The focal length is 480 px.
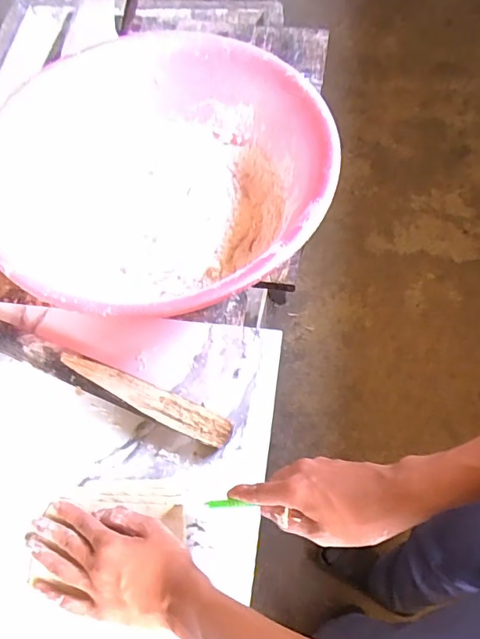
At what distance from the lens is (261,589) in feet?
3.759

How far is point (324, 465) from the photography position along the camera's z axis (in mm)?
408

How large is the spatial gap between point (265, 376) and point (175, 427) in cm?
11.9

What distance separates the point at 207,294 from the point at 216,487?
0.650ft

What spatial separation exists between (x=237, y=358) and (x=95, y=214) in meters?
0.284

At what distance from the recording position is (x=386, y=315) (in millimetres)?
1567

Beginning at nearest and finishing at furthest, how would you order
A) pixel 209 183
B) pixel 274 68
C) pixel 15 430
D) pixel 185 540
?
pixel 185 540 → pixel 15 430 → pixel 274 68 → pixel 209 183

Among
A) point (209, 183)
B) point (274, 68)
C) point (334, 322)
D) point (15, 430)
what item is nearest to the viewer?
point (15, 430)

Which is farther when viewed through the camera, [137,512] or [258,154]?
[258,154]

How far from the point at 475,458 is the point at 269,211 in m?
0.418

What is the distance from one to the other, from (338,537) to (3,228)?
18.04 inches

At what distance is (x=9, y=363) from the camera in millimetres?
570

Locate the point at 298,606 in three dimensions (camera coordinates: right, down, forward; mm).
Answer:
(143, 705, 1133)

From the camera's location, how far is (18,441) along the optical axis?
0.524 meters

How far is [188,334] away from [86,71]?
14.96 inches

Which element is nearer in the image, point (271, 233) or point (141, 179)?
point (271, 233)

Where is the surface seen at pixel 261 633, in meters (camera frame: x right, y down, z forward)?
(0.014, 0.212, 0.310)

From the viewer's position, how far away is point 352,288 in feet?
5.269

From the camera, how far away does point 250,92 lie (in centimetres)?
66.7

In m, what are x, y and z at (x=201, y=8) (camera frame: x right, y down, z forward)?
(-0.149, -1.207, 1.965)

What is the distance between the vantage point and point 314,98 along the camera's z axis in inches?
23.22

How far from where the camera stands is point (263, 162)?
0.686 metres

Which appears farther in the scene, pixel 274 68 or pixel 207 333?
pixel 274 68
